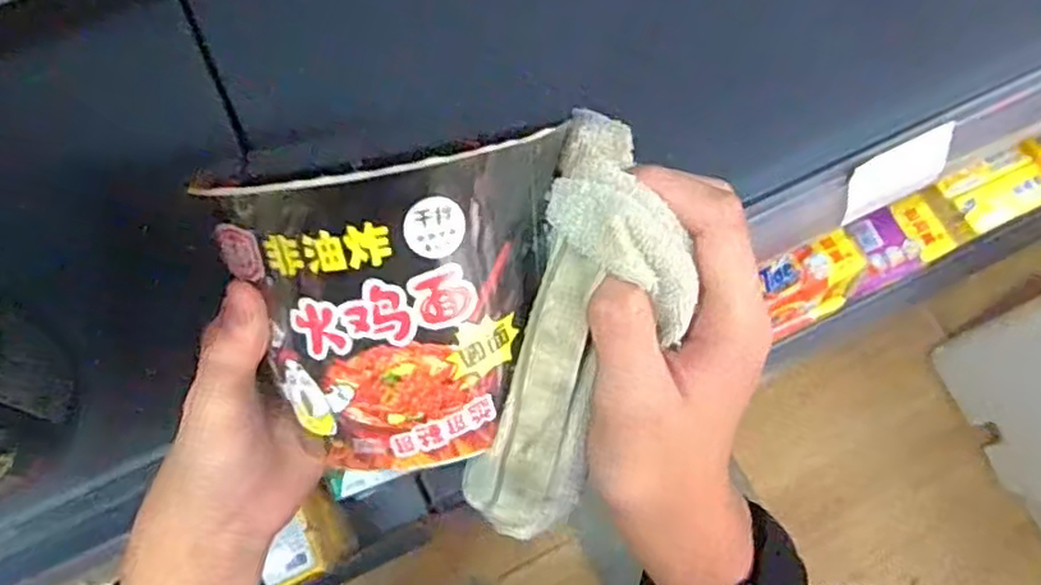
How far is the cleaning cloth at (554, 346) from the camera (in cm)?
26.9
